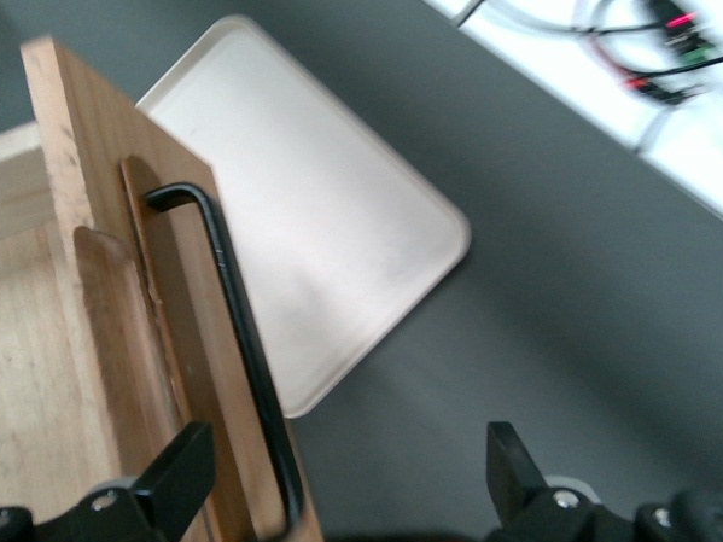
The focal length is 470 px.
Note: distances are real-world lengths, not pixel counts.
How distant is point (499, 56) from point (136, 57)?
1.374ft

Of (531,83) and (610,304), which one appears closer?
(610,304)

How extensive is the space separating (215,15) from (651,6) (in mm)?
480

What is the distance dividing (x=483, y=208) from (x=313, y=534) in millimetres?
332

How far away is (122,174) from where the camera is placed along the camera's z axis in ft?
0.64

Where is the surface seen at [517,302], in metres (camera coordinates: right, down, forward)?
(0.151, 0.030, 0.448)

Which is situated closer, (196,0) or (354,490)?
(354,490)

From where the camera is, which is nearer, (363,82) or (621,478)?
(621,478)

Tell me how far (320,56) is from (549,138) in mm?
264

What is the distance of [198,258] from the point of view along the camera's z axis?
0.731 feet

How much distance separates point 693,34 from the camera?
46.2 cm

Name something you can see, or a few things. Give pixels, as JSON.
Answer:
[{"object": "black wire handle", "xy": [242, 343]}]

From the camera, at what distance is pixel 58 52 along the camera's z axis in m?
0.18

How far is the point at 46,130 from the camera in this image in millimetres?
174

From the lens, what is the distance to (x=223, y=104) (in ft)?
1.73

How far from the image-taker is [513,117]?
1.555ft

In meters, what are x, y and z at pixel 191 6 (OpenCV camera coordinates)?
(-0.202, -0.314, 0.552)

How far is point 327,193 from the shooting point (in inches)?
19.40
